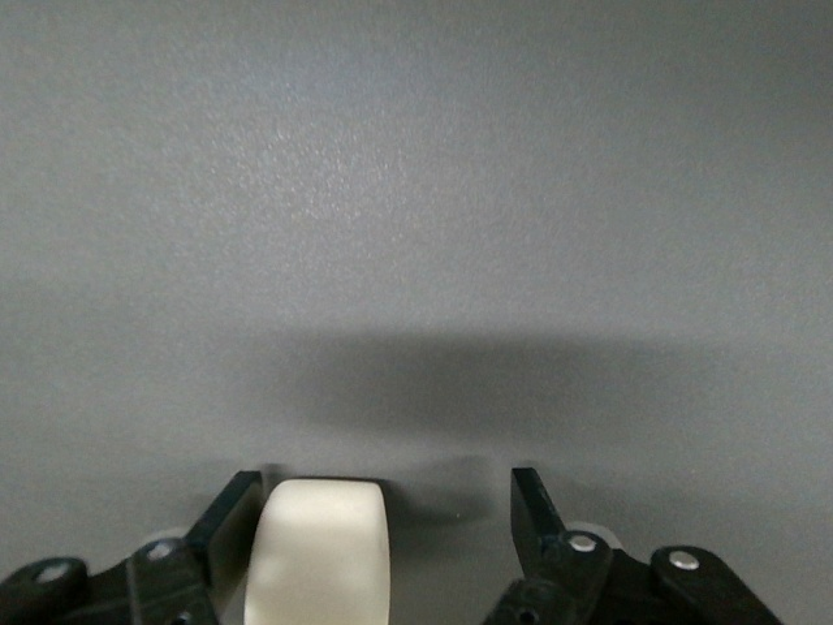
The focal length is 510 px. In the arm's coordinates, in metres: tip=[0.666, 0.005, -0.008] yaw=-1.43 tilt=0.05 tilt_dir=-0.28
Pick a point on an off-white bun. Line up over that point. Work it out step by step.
Off-white bun: pixel (323, 547)
Spot straight below the gripper: (388, 508)
Offset right in the image: about -0.016 m
Offset up in the image: about 0.003 m
Image right, in the arm's axes = (cos(yaw), sin(yaw)) = (cos(-1.43), sin(-1.43)) = (0.140, -0.990)
Image up, in the arm's axes = (-sin(yaw), cos(yaw)) = (0.990, 0.140)
Move = offset right * image right + offset up * image up = -0.016 * (0.140, -0.990) + 0.003 * (0.990, 0.140) = (0.001, 0.016) m
Target = tip + move = (0.666, 0.005) + (0.001, 0.016) = (0.667, 0.021) m
Length of the move = sqrt(0.001^2 + 0.016^2) = 0.016 m
Lined up to begin with (within 0.02 m)? 0.016 < 0.02, so yes
